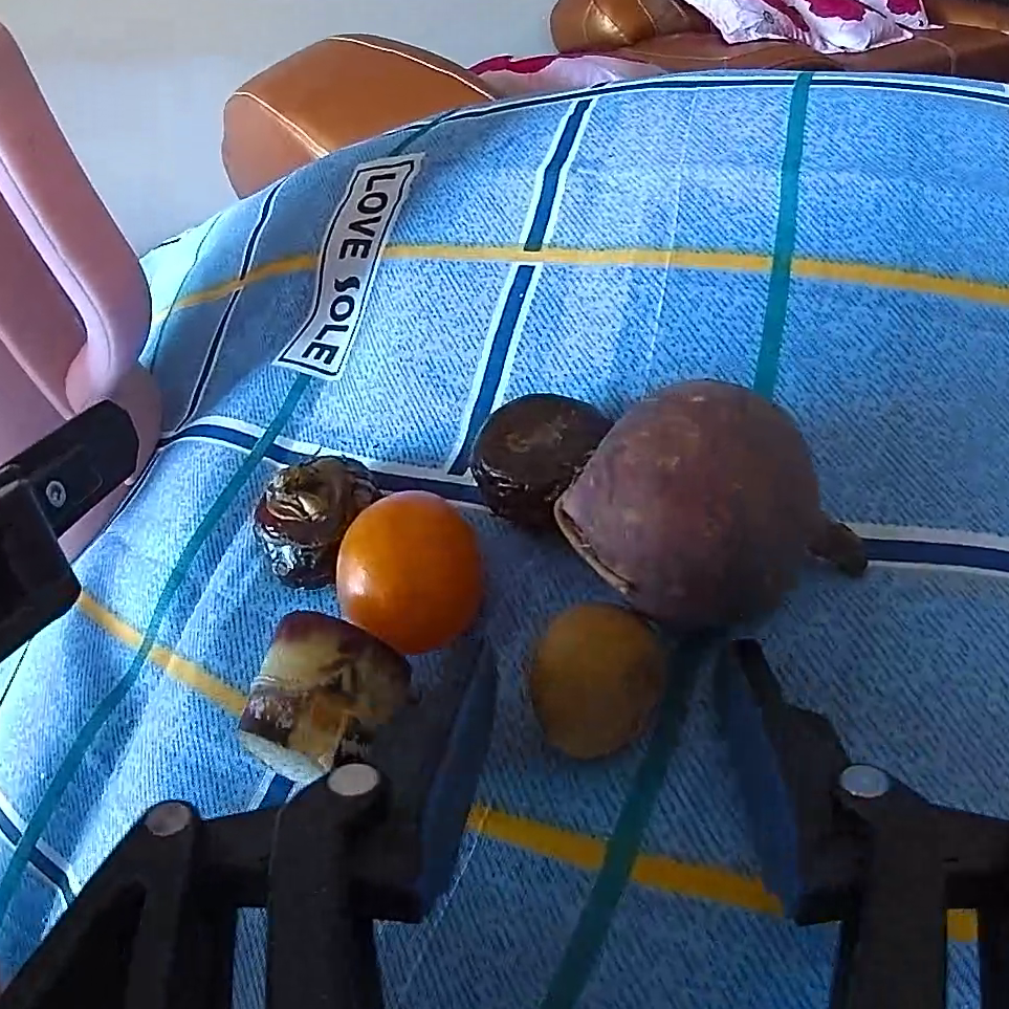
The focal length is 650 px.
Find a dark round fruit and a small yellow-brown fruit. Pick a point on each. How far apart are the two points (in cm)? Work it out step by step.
Dark round fruit: at (538, 458), depth: about 14.6 cm
Small yellow-brown fruit: at (597, 678), depth: about 11.0 cm
Offset in the image plane: about 4.2 cm
Depth offset = 14.6 - 11.0 = 3.6 cm
Distance = sqrt(offset in the image plane^2 + depth offset^2) = sqrt(4.2^2 + 3.6^2) = 5.5 cm
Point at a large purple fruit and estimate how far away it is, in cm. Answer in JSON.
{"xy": [700, 503], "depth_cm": 10.6}
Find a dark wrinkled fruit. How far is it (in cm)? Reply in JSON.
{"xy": [309, 524], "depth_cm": 15.2}
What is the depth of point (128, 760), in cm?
13.2
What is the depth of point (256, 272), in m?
0.248
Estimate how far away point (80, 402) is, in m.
0.188
